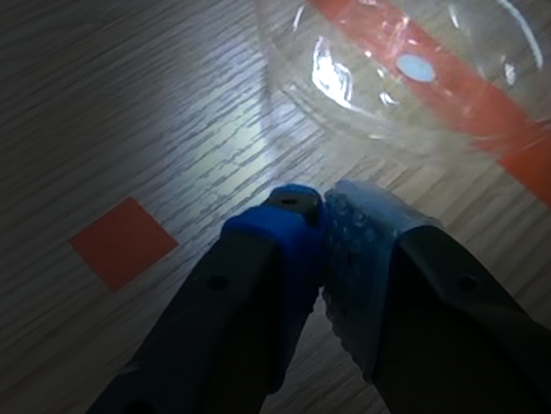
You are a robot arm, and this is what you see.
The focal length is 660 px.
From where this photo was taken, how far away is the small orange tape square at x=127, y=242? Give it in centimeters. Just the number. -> 16.6
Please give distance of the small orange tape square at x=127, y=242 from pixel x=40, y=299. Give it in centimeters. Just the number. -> 2.5
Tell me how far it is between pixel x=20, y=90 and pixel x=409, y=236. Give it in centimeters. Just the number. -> 13.5
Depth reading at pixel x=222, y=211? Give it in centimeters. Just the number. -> 17.0
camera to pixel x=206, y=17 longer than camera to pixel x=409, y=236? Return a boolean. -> True
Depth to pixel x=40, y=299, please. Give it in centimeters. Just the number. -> 15.8
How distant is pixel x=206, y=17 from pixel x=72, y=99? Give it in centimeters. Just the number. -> 4.9
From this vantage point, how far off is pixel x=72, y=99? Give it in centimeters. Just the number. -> 18.8
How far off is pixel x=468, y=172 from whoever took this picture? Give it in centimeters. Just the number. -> 17.6
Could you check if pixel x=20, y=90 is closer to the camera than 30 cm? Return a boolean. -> True
